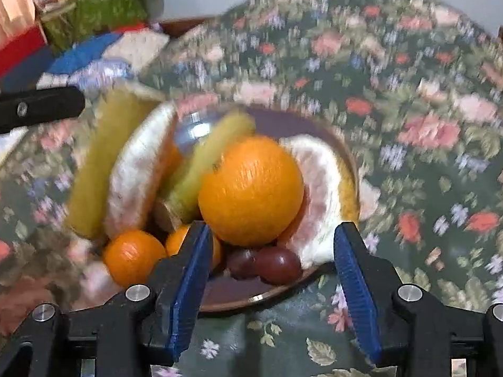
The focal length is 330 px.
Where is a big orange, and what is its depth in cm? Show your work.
Location: (252, 194)
Edges: (218, 163), (287, 225)
Apparent size = √((287 − 218)² + (225 − 163)²) = 93 px
Real size ≈ 5.2 cm
Depth = focal length × real size / apparent size = 330 × 5.2 / 93 = 18.5 cm
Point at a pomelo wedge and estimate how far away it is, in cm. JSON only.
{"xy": [331, 203], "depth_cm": 18.6}
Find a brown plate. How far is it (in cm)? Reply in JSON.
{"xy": [226, 294], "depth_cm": 17.2}
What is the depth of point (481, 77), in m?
0.367
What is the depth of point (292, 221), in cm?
18.5
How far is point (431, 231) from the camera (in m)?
0.201
